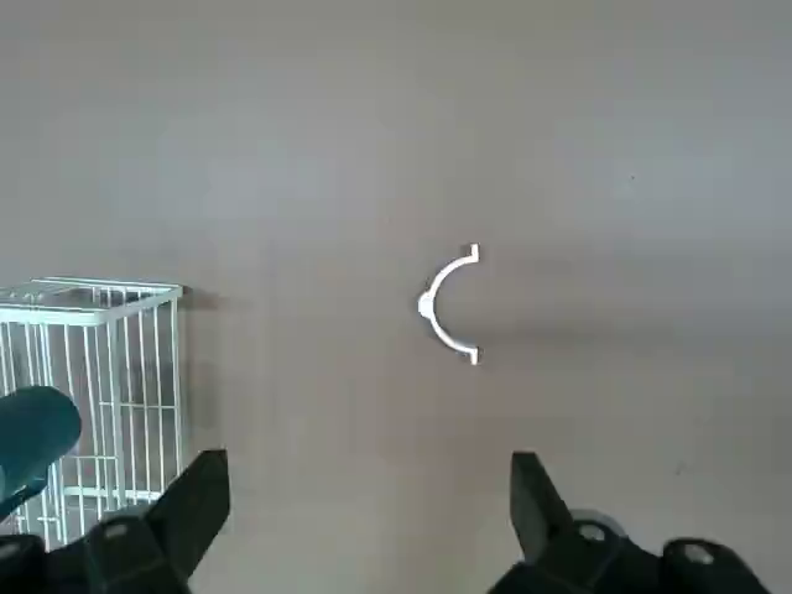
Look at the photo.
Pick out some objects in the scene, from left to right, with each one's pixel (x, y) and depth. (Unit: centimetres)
white wire basket: [113, 347], 62.6 cm
white curved plastic handle: [426, 302], 61.5 cm

